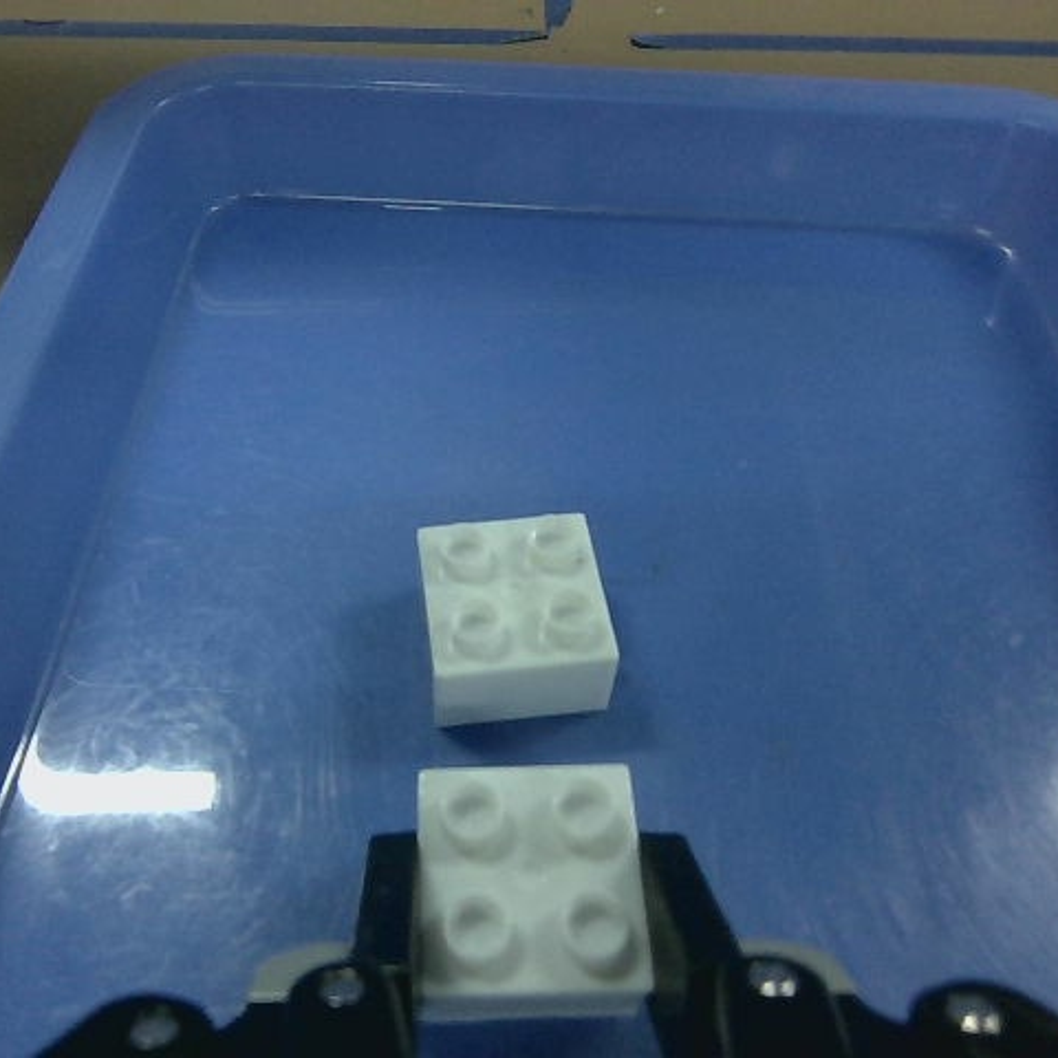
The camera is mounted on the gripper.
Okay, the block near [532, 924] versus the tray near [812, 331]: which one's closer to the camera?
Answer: the block
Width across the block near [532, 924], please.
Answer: 0.030 meters
